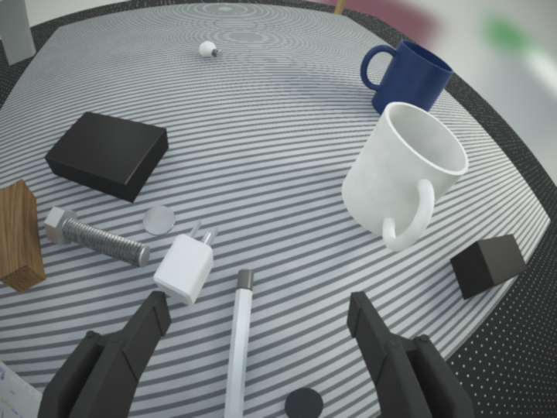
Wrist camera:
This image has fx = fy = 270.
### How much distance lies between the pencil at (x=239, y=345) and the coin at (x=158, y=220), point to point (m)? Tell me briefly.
About 0.105 m, straight-line.

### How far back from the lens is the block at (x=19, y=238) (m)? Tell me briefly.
The depth is 0.120 m.

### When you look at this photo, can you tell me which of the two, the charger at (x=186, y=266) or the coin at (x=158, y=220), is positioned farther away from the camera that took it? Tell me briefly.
the coin

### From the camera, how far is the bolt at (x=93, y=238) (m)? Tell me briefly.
0.145 m from the camera.

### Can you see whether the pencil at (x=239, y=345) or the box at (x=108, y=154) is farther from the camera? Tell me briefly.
The box.

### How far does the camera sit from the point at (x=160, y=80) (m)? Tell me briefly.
Depth: 0.286 m.

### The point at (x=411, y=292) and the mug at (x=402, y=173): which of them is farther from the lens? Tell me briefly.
Farther: the point at (x=411, y=292)

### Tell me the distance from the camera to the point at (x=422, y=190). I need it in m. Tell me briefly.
0.152 m, roughly.

